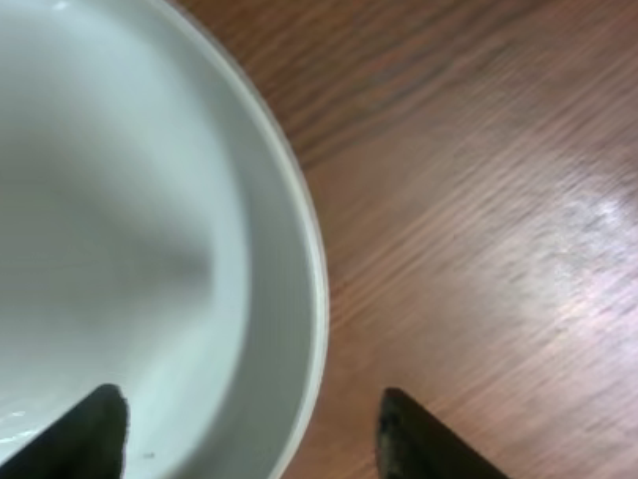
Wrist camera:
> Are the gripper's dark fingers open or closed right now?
The gripper is open, with a gap between its two fingers.
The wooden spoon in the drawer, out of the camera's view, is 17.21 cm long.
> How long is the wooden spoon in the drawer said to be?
17.21 cm
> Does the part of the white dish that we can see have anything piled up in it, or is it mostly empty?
The part of the white dish in view looks mostly empty.
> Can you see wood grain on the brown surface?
Yes, you can.
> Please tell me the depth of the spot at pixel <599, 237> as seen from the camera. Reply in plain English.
Depth: 155 millimetres.
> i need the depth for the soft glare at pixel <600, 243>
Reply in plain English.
155 millimetres, roughly.
